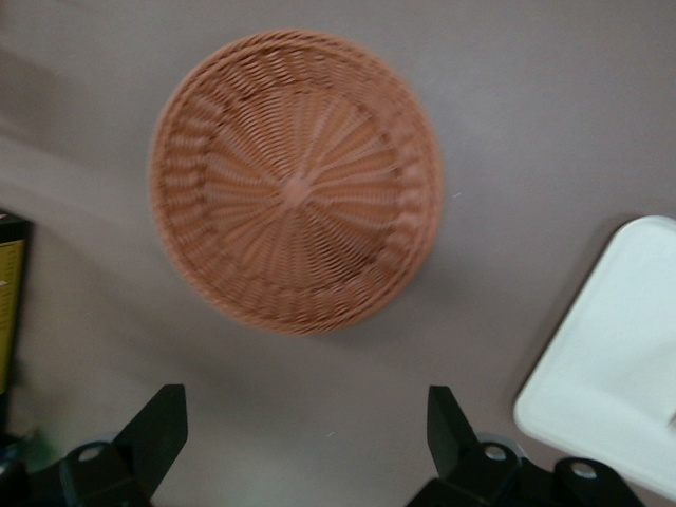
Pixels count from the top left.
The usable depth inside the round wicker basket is 4.6 centimeters.
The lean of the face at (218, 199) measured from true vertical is 84 deg.
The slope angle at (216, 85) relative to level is 57 deg.
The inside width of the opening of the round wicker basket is 27.5 centimeters.
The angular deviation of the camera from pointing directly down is 15 deg.
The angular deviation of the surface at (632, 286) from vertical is 90 deg.
